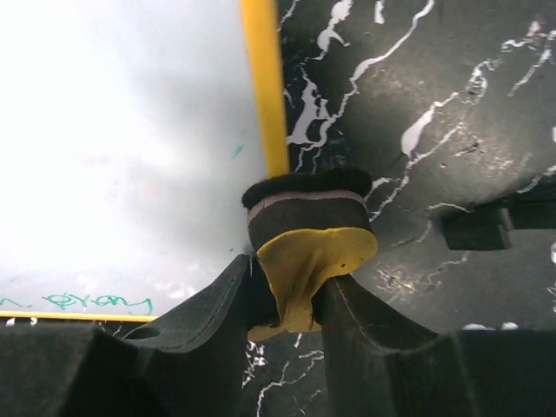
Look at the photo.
Point (115, 283) is at a depth of 8.2 inches.
Point (360, 162) is at a depth of 8.3 inches.
Point (489, 268) is at a depth of 8.1 inches.
Point (166, 380) is at a depth of 1.4 inches.
